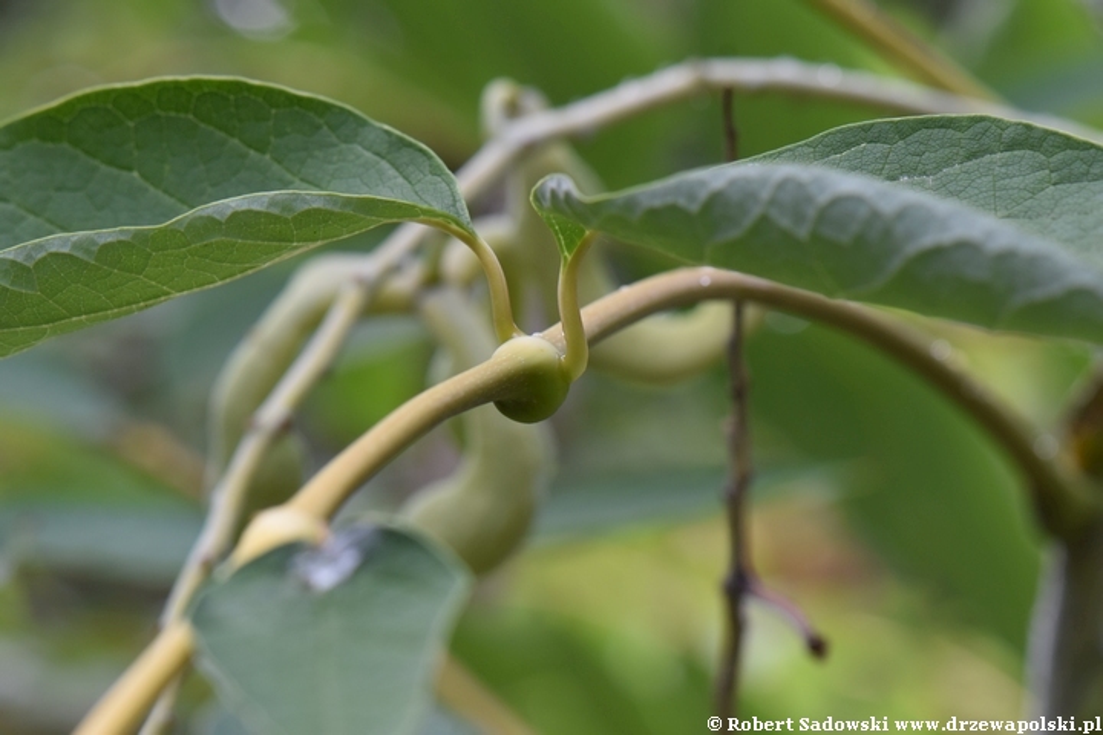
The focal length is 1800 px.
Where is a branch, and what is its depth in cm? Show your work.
Position in the image: (607, 322)
Edges: (86, 720), (967, 375)
Apparent size = √((967 - 86)² + (720 - 375)²) = 946 px
Physical size ≈ 9.4 cm
Depth = focal length × physical size / apparent size = 1800 × 9.4 / 946 = 17.9 cm
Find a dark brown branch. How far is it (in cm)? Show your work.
Position in the image: (734, 524)
Edges: (728, 717), (740, 303)
Apparent size = √((740 - 728)² + (717 - 303)²) = 414 px
Physical size ≈ 5.9 cm
Depth = focal length × physical size / apparent size = 1800 × 5.9 / 414 = 25.7 cm
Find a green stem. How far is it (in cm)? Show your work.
Position in the image: (573, 313)
Edges: (572, 382), (587, 235)
Apparent size = √((587 - 572)² + (382 - 235)²) = 148 px
Physical size ≈ 1.3 cm
Depth = focal length × physical size / apparent size = 1800 × 1.3 / 148 = 15.8 cm
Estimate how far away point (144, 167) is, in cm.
17.6
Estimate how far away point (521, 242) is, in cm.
26.1
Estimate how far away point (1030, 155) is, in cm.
15.4
